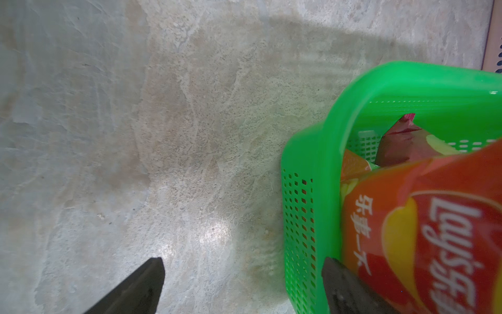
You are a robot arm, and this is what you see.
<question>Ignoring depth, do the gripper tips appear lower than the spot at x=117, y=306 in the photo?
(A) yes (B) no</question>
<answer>B</answer>
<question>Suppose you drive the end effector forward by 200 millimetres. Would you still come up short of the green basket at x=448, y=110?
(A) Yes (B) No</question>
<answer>B</answer>
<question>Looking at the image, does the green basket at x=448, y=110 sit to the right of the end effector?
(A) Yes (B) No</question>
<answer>A</answer>
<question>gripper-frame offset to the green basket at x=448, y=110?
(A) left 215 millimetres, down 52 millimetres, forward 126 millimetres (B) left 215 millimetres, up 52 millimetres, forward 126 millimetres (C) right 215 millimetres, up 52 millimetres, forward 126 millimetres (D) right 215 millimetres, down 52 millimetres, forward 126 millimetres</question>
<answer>C</answer>
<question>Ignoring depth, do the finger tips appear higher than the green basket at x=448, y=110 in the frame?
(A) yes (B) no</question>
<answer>B</answer>
